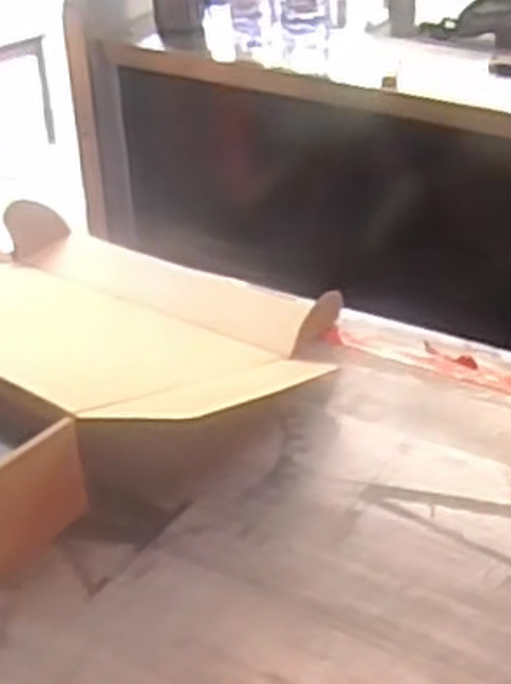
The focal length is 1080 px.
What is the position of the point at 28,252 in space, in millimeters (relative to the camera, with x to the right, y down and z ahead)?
(-245, -97, 1188)

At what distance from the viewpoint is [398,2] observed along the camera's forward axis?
230.0 cm

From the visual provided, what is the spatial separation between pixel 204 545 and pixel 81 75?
3.256 feet

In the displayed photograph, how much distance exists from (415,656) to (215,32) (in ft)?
3.598

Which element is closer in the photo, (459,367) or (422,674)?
(422,674)

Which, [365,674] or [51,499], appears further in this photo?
[51,499]

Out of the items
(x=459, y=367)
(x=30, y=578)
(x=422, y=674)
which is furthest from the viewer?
(x=459, y=367)

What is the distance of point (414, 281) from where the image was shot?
1.645 meters

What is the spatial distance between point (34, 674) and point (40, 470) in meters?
0.139

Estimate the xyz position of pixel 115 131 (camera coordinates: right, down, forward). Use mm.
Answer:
(-211, -319, 1653)

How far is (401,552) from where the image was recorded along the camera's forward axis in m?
0.742

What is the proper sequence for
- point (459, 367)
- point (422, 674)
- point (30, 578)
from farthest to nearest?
point (459, 367) > point (30, 578) > point (422, 674)

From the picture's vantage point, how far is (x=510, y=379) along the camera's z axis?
918 millimetres

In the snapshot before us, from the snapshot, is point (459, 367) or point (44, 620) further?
point (459, 367)

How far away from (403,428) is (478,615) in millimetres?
206

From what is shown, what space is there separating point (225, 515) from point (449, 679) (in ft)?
0.690

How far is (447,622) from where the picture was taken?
2.250 ft

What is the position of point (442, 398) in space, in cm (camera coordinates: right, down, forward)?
(15.7, 4.8, 89.7)

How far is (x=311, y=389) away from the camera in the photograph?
36.35 inches

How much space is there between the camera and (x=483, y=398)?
0.892 m

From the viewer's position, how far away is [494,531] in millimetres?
755

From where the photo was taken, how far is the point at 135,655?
0.669 meters

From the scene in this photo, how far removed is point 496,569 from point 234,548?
0.181 meters
